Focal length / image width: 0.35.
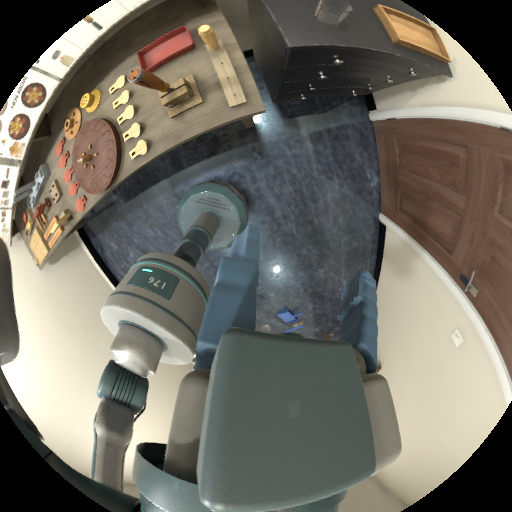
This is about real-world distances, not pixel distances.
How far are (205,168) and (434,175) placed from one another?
1.461 metres

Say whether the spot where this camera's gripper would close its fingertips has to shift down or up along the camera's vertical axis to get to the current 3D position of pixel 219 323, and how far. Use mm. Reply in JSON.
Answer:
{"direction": "down", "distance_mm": 36}

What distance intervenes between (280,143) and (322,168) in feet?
1.146

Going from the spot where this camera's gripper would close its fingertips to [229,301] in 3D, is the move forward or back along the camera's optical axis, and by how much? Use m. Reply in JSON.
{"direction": "back", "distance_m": 0.081}

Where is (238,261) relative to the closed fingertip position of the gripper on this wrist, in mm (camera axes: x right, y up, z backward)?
(-9, -14, 57)

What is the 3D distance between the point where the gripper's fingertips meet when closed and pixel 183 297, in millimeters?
412

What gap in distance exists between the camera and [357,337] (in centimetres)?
7.9

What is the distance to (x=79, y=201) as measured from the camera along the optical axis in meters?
0.450

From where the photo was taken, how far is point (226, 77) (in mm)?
274

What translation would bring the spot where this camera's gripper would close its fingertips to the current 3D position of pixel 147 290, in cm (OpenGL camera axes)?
(-29.3, -10.5, -26.1)

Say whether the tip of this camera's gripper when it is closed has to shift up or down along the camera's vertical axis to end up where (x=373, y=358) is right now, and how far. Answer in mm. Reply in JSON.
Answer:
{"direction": "down", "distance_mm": 63}

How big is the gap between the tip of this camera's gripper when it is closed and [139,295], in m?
0.403

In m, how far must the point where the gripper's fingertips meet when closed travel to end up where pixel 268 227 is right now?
1.273

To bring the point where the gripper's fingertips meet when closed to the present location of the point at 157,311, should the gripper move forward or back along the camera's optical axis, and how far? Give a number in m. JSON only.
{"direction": "forward", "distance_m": 0.236}

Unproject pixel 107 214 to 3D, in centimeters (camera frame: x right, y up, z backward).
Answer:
(-152.0, 42.5, -133.0)

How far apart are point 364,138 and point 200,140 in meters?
1.196

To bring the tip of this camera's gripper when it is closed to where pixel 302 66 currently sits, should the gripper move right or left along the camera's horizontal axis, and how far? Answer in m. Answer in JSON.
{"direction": "right", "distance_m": 0.160}

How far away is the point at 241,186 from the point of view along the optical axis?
3.995 ft

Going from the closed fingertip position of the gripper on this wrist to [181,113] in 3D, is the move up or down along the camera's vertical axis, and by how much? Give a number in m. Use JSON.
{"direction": "up", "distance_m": 0.368}

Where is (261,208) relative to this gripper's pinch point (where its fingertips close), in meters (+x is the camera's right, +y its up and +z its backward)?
(0.042, 0.349, -1.161)
